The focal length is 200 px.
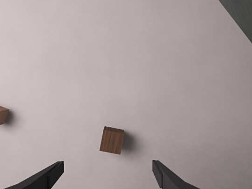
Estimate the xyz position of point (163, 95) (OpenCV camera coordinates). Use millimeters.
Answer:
(46, 1, 247)

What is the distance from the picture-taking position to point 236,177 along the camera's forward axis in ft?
0.829

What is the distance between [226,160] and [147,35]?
18.1cm

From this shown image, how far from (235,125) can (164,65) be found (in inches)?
4.49

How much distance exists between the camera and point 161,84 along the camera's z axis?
0.810ft

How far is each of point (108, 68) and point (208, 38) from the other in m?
0.126

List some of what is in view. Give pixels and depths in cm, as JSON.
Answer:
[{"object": "block", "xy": [112, 140], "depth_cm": 22.2}]

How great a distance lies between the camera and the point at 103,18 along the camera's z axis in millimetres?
243

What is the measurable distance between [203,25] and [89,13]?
13.7 centimetres

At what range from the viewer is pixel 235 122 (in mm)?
252

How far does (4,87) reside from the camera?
0.239 metres

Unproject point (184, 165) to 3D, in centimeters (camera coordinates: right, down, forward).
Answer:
(7.3, 8.8, 25.0)

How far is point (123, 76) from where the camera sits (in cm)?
24.5

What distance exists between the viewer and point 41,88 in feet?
0.791

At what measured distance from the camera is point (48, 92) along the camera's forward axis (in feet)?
0.792
